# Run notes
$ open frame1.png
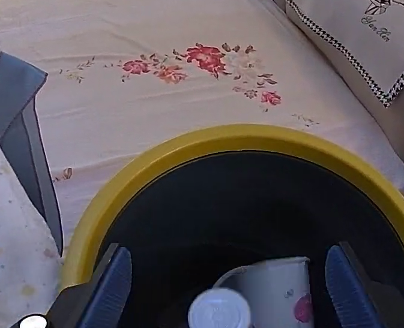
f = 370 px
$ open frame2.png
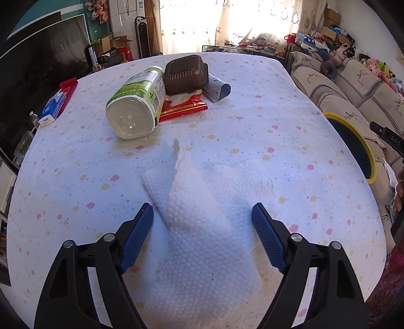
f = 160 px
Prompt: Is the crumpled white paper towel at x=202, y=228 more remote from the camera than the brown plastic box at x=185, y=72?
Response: no

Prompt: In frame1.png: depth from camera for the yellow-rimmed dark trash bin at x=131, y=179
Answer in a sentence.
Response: Measured from the camera, the yellow-rimmed dark trash bin at x=131, y=179 is 22.8 cm away.

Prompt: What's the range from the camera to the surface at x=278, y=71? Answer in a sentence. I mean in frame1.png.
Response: In camera coordinates, the surface at x=278, y=71 has a depth of 106.0 cm.

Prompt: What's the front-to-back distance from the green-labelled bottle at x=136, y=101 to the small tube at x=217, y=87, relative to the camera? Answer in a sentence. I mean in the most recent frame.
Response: The front-to-back separation from the green-labelled bottle at x=136, y=101 back to the small tube at x=217, y=87 is 7.4 cm.

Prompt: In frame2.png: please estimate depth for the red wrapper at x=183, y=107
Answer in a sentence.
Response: The range from the camera to the red wrapper at x=183, y=107 is 17.6 cm.

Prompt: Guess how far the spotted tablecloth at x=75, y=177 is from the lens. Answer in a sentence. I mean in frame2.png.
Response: The camera depth at the spotted tablecloth at x=75, y=177 is 13.4 cm.

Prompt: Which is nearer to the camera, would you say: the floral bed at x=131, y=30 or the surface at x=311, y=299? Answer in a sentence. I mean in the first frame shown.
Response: The nearer to the camera, of the floral bed at x=131, y=30 and the surface at x=311, y=299, is the surface at x=311, y=299.

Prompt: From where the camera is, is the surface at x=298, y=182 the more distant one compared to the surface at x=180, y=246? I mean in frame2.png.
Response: yes

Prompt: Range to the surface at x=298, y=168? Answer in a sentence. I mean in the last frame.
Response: The camera sees the surface at x=298, y=168 at a depth of 14.6 cm.

